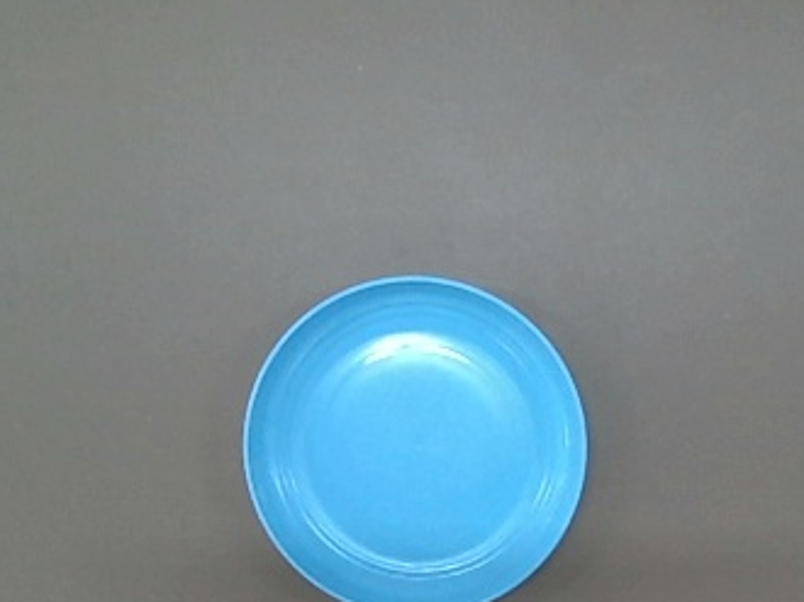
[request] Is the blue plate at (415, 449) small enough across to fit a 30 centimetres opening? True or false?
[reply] true
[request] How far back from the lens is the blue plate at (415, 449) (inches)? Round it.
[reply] 22 inches
